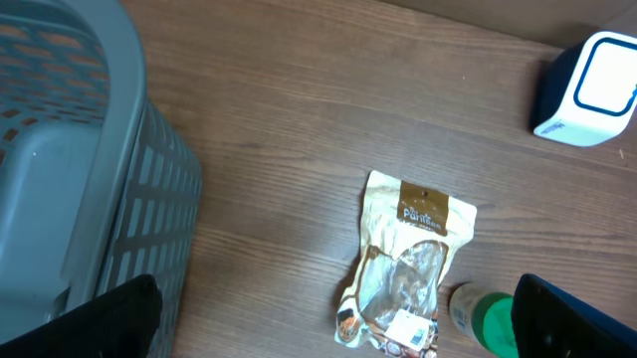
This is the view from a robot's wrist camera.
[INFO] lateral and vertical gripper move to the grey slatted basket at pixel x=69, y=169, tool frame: Left 0.320 m, then down 0.095 m.
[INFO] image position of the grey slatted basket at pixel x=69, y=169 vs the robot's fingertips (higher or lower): Higher.
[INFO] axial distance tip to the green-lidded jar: 0.171 m.
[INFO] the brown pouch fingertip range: 0.343 m.
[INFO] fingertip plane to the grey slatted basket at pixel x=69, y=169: 0.300 m.
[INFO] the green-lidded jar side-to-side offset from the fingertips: Right 0.181 m.
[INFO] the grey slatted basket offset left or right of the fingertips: Left 0.320 m.
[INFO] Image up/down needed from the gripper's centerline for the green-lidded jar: Down.
